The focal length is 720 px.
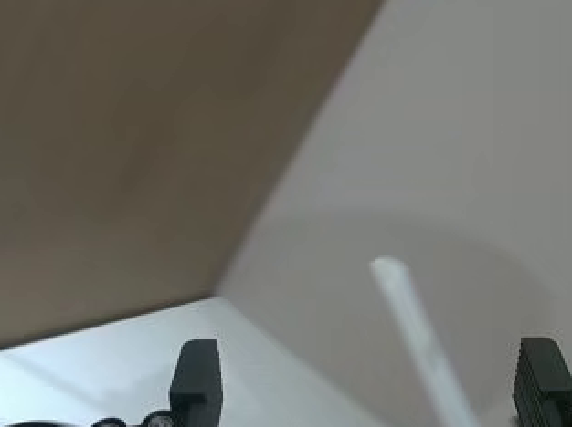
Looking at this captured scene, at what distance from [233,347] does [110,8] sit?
427mm

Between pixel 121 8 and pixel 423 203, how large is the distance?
415 millimetres

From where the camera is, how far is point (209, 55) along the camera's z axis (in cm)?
57.4

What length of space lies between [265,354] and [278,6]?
1.275 feet

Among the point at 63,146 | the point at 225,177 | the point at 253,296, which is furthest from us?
the point at 253,296

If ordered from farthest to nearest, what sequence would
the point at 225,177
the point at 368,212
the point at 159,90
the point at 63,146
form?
the point at 368,212
the point at 225,177
the point at 159,90
the point at 63,146

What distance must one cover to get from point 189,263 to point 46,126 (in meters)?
0.326

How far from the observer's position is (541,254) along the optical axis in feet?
2.375

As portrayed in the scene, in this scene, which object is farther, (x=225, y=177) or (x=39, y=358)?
(x=225, y=177)

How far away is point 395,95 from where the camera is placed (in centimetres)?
77.7

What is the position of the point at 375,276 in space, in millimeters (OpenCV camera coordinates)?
(101, 70, 799)

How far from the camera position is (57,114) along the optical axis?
477 mm

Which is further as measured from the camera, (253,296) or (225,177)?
(253,296)

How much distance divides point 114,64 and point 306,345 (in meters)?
0.450

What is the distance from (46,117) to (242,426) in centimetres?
33.1

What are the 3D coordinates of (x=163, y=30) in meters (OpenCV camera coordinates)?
(-0.085, -0.128, 0.510)

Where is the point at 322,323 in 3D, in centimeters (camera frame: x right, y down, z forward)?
(4.3, 12.7, 82.8)

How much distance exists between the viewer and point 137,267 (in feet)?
2.272

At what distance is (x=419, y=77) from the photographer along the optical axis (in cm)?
76.5

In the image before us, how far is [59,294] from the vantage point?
61.2cm

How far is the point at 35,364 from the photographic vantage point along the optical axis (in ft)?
1.925

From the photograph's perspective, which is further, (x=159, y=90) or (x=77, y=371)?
(x=77, y=371)

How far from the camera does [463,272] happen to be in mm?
758
